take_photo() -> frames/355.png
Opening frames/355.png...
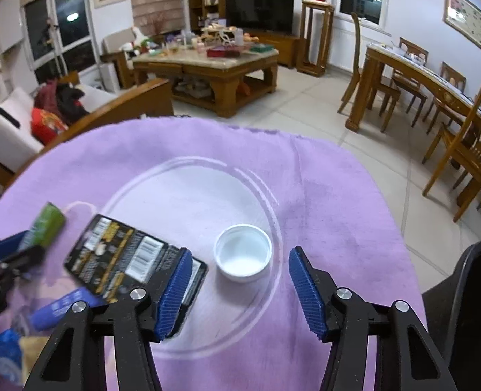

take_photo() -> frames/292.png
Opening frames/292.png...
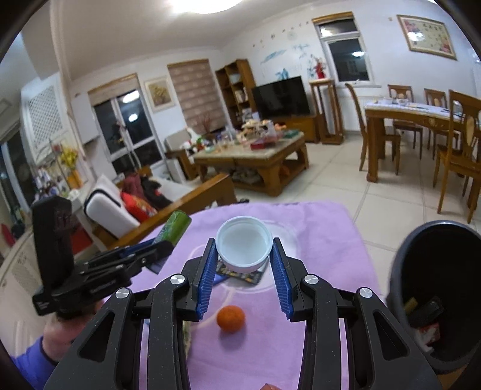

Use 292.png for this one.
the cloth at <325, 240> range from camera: 28.7cm
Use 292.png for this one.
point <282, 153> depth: 178.5cm
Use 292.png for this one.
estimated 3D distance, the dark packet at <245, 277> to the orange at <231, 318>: 8.5cm
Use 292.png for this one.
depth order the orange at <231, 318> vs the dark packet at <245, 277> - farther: the dark packet
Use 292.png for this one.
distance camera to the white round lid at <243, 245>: 12.6cm
